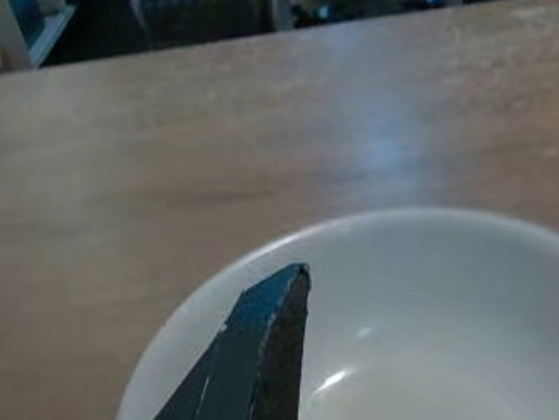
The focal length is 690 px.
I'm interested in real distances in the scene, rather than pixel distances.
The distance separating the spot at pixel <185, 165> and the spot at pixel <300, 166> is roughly 6.7 centimeters.
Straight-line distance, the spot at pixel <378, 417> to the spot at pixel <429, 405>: 1.6 centimeters.
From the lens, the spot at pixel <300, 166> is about 38.3 centimeters away.
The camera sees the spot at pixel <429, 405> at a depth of 21.8 centimeters.
